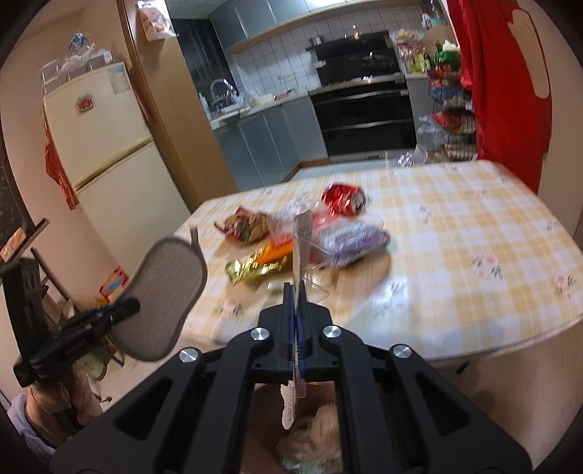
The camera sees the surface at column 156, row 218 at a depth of 95 cm.
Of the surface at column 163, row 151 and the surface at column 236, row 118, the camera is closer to the surface at column 163, row 151.
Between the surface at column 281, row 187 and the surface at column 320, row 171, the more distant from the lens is the surface at column 320, row 171.
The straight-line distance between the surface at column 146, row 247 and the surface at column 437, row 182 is 118 cm.
